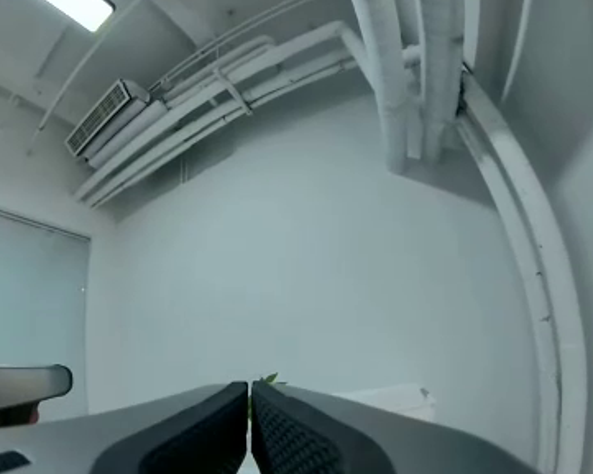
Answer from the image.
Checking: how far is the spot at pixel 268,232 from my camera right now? 161 centimetres.
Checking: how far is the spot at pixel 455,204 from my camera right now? 127 centimetres.
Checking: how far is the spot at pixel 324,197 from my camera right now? 155 centimetres.
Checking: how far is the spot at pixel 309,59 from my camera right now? 149 centimetres.
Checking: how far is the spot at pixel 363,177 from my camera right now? 150 centimetres.
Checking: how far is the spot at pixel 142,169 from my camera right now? 194 centimetres.
